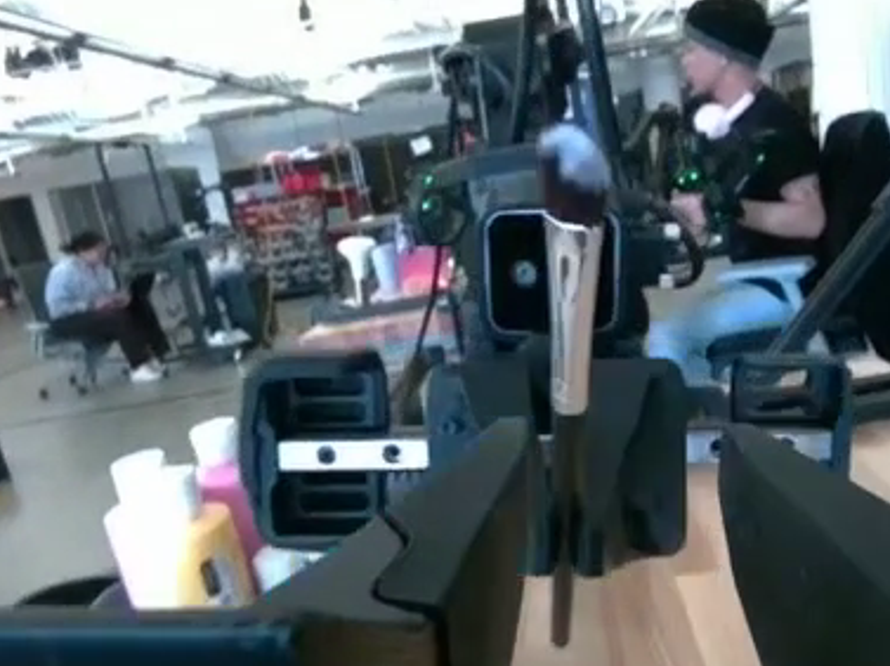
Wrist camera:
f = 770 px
Would a person facing the camera need to reach to their left to get the yellow bottle near column 173, row 539?
Answer:
no
Suppose the image is mirrored top-to-bottom; is the yellow bottle near column 173, row 539 then positioned lower in it than the pink bottle near column 216, row 435?
Answer:
no
When laying out callouts, which side of the pink bottle near column 216, row 435, right or left, is nearer the gripper?
Answer:
right
In standard image coordinates, where y grows downward, which of the yellow bottle near column 173, row 539 or the pink bottle near column 216, row 435 has the smaller y value?
Answer:
the pink bottle
